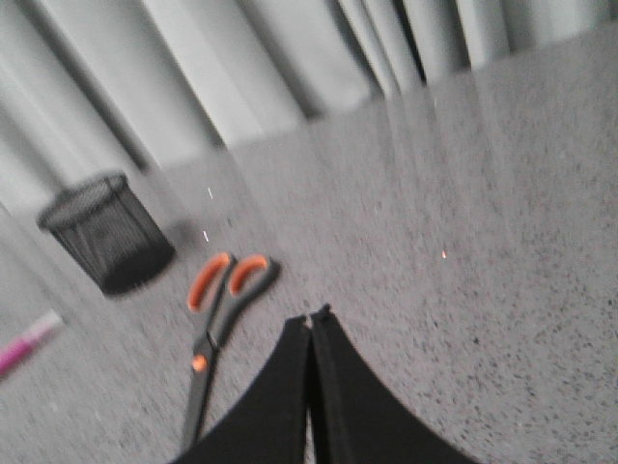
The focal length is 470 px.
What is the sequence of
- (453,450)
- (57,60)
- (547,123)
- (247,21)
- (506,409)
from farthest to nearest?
(57,60) > (247,21) > (547,123) > (506,409) > (453,450)

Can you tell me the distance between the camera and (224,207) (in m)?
0.543

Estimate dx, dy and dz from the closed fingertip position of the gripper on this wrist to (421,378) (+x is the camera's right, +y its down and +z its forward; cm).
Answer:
(6.1, 5.6, 15.1)

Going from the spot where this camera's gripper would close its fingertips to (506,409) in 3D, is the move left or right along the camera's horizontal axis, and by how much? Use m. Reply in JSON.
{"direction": "right", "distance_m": 0.096}

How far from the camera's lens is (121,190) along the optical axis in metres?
0.445

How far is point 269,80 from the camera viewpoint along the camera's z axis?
64.8cm

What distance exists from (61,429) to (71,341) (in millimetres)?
102

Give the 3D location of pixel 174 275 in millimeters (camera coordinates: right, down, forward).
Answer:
(-134, 52, 460)

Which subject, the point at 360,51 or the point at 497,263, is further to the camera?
the point at 360,51

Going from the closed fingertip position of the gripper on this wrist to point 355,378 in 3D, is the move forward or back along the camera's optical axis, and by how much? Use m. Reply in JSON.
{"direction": "back", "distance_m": 0.035}

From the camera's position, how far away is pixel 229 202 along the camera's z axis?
54.8 centimetres

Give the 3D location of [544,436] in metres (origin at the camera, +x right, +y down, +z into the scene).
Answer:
(0.107, 0.099, 0.220)

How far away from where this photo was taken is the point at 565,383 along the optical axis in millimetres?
236

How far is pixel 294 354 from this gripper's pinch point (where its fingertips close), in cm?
2.7

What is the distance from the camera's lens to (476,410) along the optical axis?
0.242 meters

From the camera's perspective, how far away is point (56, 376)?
0.399 meters

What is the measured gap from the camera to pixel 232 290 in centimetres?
38.8

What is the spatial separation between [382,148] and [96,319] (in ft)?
1.097

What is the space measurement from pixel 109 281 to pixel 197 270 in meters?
0.091

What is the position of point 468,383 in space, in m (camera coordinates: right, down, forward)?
(0.084, 0.086, 0.255)

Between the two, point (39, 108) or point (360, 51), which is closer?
point (360, 51)

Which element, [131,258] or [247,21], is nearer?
[131,258]

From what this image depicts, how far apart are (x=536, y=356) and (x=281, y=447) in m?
0.229

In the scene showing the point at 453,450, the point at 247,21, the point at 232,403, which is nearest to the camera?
the point at 453,450

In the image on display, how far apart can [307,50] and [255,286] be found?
1.296 ft

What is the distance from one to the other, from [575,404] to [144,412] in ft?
0.872

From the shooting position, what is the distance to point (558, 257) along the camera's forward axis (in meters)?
0.300
